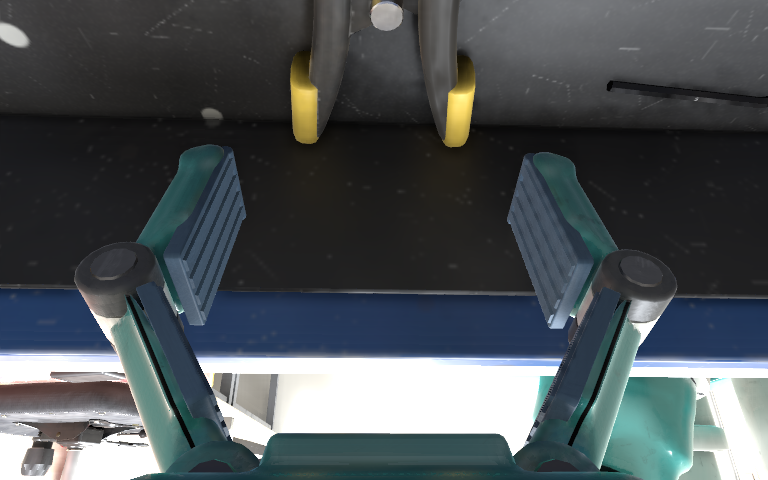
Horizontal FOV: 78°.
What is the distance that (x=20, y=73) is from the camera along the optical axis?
23.6 centimetres

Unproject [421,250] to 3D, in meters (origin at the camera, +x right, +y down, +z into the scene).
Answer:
(0.018, 0.005, 0.231)

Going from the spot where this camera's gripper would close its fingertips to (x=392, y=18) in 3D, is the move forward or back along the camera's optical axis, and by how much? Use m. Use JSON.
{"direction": "forward", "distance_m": 0.043}

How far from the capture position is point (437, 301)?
22.3 centimetres

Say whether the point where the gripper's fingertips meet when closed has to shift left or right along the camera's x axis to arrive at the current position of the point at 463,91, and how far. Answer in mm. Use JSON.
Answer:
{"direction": "right", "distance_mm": 38}

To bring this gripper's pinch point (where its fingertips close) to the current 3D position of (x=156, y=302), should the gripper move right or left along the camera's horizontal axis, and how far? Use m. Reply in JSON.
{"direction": "left", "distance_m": 0.041}

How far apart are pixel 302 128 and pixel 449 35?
87mm

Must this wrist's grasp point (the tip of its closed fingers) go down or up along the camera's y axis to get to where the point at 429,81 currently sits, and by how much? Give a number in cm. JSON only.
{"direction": "up", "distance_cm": 5.8}

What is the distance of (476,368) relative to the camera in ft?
0.786

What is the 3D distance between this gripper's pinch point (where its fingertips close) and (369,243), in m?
0.097

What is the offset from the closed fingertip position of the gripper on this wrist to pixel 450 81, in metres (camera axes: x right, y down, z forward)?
(0.031, -0.058, 0.075)

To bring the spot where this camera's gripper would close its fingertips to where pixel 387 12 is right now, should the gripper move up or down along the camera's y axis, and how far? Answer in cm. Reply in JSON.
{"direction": "up", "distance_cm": 7.3}

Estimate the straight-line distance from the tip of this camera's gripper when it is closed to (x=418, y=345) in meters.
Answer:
0.099

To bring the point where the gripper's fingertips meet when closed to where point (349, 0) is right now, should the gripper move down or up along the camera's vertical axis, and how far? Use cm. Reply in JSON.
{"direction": "up", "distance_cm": 7.7}

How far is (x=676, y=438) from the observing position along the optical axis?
1.270 ft

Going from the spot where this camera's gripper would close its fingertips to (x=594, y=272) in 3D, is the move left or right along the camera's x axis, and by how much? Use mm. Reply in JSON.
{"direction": "right", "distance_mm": 50}

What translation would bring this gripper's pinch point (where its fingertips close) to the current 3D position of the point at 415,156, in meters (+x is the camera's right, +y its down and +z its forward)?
(0.019, -0.033, 0.122)

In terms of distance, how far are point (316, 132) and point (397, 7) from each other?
8.4 centimetres

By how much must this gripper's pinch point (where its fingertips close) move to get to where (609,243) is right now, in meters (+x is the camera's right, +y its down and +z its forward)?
(0.052, 0.014, -0.030)

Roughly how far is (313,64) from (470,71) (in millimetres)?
72
